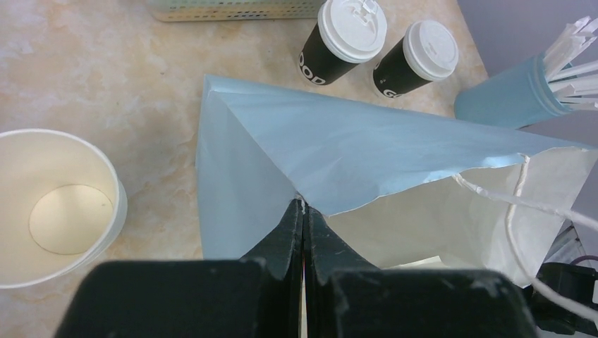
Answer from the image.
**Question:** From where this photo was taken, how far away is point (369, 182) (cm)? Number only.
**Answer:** 13.6

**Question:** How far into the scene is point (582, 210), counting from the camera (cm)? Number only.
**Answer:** 64.9

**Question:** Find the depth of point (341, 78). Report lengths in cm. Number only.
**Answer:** 49.0

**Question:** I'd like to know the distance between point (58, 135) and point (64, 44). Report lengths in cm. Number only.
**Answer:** 22.4

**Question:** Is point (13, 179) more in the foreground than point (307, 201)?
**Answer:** no

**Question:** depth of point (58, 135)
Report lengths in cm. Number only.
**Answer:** 18.4

